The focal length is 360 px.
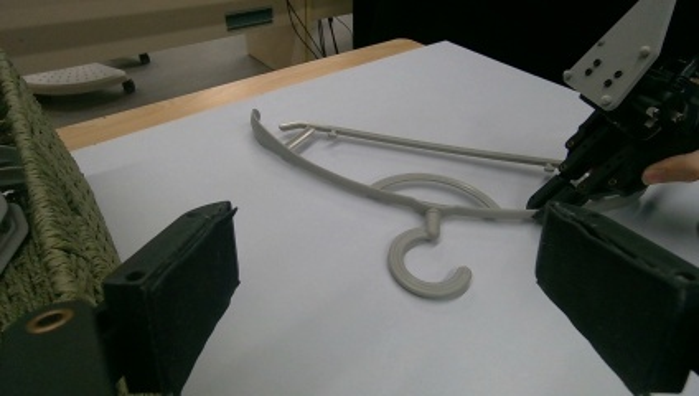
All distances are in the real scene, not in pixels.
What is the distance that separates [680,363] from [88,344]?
9.9 cm

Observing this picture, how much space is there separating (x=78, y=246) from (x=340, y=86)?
416 mm

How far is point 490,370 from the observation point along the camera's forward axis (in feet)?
0.723

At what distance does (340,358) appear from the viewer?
0.724ft

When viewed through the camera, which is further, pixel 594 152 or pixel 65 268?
pixel 594 152

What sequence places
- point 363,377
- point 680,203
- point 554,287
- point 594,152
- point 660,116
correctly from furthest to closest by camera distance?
1. point 680,203
2. point 594,152
3. point 660,116
4. point 363,377
5. point 554,287

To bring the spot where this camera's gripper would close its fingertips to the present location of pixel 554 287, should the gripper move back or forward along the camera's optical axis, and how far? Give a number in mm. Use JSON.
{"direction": "back", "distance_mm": 23}

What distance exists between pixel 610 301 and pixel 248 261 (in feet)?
0.783

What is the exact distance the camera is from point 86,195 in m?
0.272

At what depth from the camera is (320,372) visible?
21.4cm

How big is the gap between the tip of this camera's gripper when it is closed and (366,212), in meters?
0.207

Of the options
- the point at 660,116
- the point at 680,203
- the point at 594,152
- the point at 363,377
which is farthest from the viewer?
the point at 680,203

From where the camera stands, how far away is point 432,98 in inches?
19.43

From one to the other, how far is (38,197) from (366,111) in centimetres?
36.0

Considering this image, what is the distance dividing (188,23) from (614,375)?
1525mm

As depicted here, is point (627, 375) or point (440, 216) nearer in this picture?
point (627, 375)

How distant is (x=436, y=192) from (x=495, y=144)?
0.409ft

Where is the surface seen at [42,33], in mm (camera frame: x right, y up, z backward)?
(-913, 487, -1057)

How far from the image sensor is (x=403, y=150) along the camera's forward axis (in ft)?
1.291

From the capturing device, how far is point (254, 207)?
0.316m

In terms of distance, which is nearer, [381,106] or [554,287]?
[554,287]

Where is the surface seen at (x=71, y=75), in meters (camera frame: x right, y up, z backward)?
(-1.183, 0.522, -1.513)

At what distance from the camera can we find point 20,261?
0.834ft

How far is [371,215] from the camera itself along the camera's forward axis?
0.316m

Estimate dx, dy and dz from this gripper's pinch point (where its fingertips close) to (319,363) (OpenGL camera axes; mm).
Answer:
(-29, -95, -105)

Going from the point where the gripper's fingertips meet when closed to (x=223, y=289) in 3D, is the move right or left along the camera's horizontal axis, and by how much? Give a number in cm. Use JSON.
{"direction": "left", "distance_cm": 4.2}

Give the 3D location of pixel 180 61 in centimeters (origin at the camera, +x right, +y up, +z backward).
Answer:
(-89.7, 72.3, -189.7)
